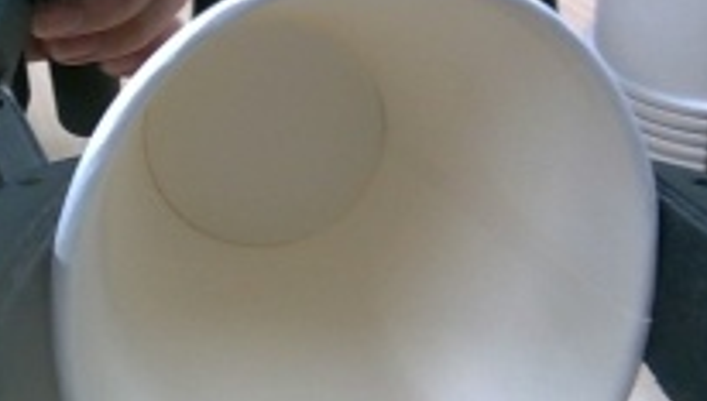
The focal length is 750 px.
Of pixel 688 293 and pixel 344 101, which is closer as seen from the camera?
pixel 688 293

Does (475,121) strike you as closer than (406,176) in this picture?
Yes

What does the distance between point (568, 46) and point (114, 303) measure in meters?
0.06

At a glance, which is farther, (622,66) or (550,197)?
(622,66)

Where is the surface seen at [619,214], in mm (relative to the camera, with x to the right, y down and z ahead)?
(31, 1, 91)

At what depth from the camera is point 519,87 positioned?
0.303ft

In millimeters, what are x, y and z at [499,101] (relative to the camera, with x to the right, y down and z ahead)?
(18, -13, 97)

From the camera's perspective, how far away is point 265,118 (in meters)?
0.13

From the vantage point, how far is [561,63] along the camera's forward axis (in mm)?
84

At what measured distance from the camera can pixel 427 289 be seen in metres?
0.12

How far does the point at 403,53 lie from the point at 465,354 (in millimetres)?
44

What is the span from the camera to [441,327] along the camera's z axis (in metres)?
0.12

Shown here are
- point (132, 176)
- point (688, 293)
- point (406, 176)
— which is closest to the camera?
point (688, 293)

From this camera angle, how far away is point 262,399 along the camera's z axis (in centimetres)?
10.3

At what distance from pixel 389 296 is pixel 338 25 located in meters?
0.05

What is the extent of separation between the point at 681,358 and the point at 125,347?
65 millimetres

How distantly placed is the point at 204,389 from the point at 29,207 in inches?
1.35

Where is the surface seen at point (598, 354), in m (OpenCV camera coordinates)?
(0.030, 0.019, 0.095)

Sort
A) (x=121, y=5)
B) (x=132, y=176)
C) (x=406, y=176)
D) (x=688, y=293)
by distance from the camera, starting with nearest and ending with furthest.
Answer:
1. (x=688, y=293)
2. (x=132, y=176)
3. (x=406, y=176)
4. (x=121, y=5)

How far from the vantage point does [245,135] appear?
0.428 ft

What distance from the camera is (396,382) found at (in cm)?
11.0

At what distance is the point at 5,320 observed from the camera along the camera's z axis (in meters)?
0.06

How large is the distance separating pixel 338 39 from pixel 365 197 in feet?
0.12
